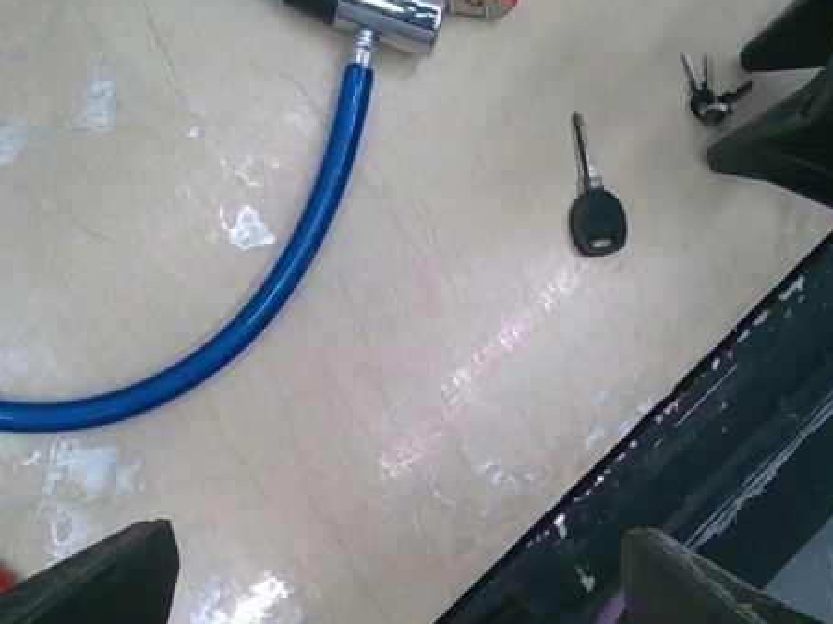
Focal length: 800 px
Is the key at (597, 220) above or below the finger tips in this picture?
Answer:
above
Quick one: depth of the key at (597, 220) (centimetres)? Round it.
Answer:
35 centimetres
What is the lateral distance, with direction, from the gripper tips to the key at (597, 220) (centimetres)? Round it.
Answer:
right by 8 centimetres
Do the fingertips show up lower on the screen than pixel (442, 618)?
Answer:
no
